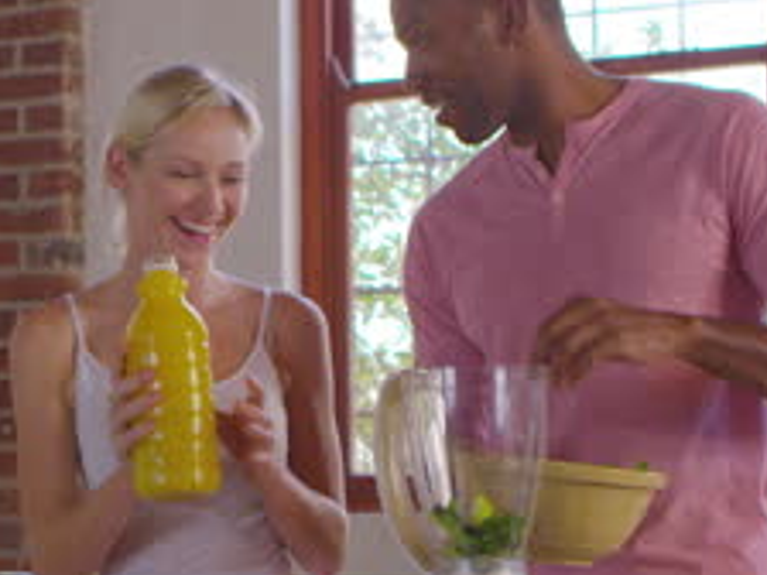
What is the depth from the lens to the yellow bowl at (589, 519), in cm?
168.8
